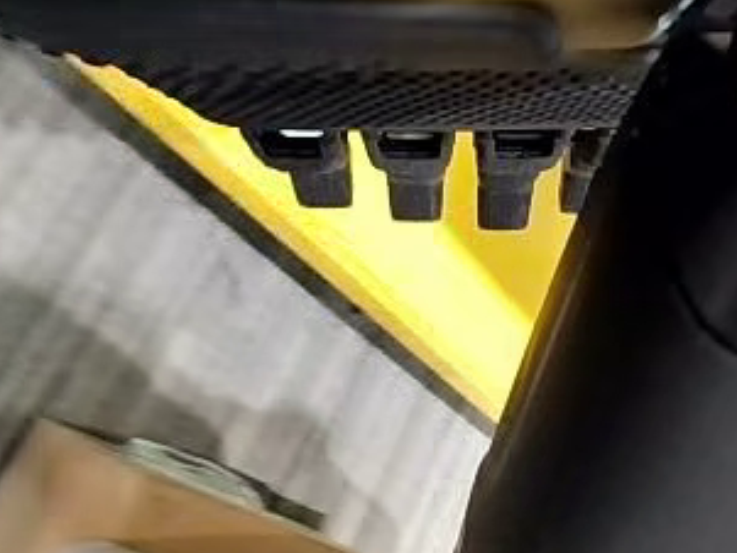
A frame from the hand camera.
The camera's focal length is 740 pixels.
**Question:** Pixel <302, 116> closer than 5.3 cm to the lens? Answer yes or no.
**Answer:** no

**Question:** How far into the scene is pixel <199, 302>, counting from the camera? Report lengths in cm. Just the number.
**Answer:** 73.5

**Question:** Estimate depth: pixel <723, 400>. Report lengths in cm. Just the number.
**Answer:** 6.2

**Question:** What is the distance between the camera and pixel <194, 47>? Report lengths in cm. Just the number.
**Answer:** 6.9

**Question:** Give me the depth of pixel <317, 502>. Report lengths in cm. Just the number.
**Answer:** 87.5

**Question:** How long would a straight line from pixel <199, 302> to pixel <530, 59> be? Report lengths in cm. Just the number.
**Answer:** 69.3

